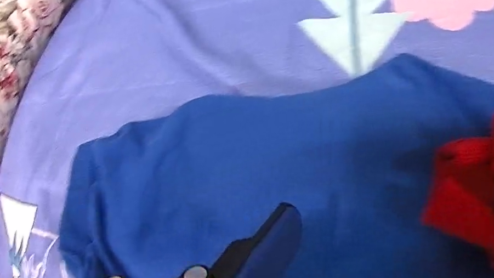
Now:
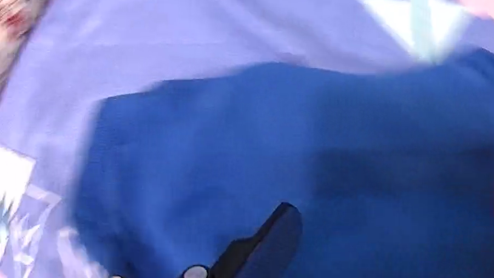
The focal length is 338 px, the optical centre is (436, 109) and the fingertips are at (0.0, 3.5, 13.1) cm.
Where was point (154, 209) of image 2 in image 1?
[127, 238]
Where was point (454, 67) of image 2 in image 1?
[378, 75]
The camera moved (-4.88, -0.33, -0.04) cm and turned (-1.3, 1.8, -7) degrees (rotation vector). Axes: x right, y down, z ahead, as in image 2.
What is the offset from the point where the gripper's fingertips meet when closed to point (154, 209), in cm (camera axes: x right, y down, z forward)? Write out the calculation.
In image 1: (127, 238)
Lens distortion: too large to triangulate
Depth by eye ≈ 11.8 cm
Right of the camera ≈ -13.9 cm
Down from the camera ≈ 5.0 cm
Offset = (right, down, depth) − fingertips = (-13.9, 5.0, 11.8) − (0.0, 3.5, 13.1) = (-13.9, 1.5, -1.3) cm
Between the fingers? no
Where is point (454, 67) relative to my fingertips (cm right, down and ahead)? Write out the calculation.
In image 1: (378, 75)
Lens distortion: small
With the camera's turn undone = (378, 75) rotated by (1.3, -1.8, 7) degrees = (372, 60)
Shift in x = 372 − 454 = -82 px
Pixels from centre = 372 − 436 = -64 px
Depth = (focal length × move right − pixels from centre × move ahead) / shift = (338 × (-4.88) − (-64) × (-0.04)) / (-82) = (-1649.44 − 2.56) / (-82) = -1652 / (-82) = 20.1 cm
Right of the camera = (x − centre x) × depth / focal length = (454 − 436) × 20.1 / 338 = 1.1 cm
Down from the camera = (y − centre y) × depth / focal length = (67 − 109) × 20.1 / 338 = -2.5 cm
Offset = (right, down, depth) − fingertips = (1.1, -2.5, 20.1) − (0.0, 3.5, 13.1) = (1.1, -6.0, 7.0) cm
Between the fingers? no
